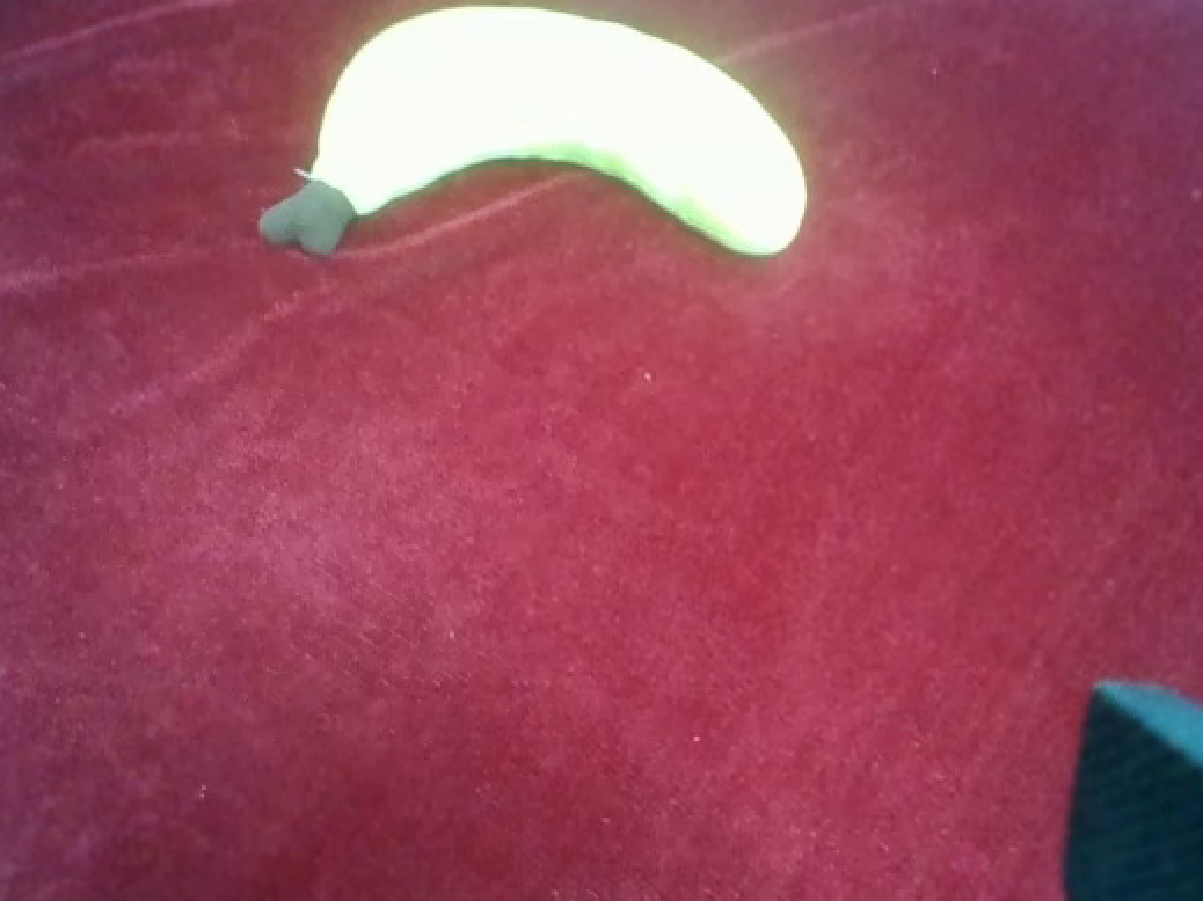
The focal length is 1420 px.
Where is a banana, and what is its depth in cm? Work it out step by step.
Position in the image: (455, 89)
Opposite edges: (321, 129), (782, 129)
Apparent span = 782 - 321 = 461 px
Physical span: about 15.9 cm
Distance = focal length * physical span / apparent span = 1420 * 15.9 / 461 = 49.0 cm
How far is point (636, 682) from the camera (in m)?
0.393
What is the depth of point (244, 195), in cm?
50.9
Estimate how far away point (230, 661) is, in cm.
40.3
